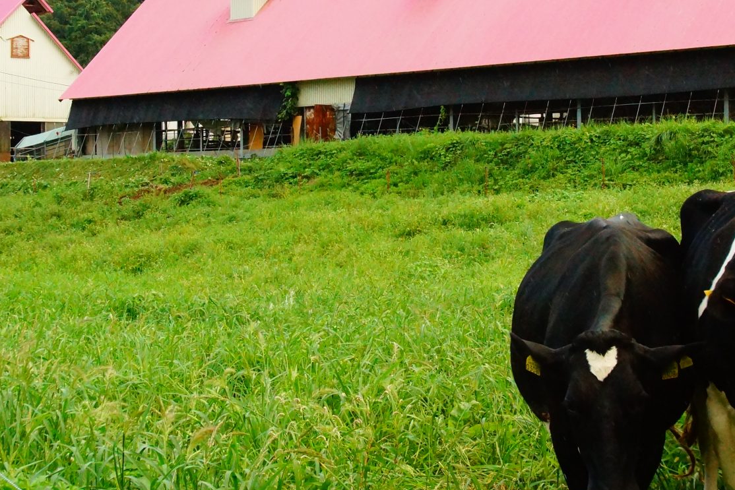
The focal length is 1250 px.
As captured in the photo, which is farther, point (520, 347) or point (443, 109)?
point (443, 109)

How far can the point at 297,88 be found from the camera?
2991cm

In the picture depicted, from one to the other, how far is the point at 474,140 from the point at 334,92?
22.5 feet

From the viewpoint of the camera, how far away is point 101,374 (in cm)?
765

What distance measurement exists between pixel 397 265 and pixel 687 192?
195 inches

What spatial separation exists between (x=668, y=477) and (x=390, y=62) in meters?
22.2

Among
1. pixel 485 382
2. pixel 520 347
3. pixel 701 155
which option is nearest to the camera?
pixel 520 347

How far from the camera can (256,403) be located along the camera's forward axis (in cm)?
688

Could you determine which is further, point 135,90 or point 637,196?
point 135,90

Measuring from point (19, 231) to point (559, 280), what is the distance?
1747cm

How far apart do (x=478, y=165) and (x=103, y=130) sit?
1548cm

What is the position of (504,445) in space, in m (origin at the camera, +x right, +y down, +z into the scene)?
(0.70, 1.02, 6.50)

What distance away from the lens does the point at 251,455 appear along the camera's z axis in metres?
6.11

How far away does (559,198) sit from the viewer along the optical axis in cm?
1867

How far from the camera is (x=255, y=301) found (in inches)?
464

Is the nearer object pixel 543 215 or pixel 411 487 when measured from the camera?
pixel 411 487

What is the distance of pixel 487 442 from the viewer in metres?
6.55

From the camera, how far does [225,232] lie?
1893 centimetres

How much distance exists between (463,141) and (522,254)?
28.4ft

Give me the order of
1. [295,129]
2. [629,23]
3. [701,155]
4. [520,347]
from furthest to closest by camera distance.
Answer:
1. [295,129]
2. [629,23]
3. [701,155]
4. [520,347]

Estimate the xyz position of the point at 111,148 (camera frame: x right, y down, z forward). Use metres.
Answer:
(-6.99, -2.65, 34.22)

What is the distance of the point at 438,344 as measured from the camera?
8.91 meters

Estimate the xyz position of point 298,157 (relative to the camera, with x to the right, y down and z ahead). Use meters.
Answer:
(-1.39, -1.77, 25.21)
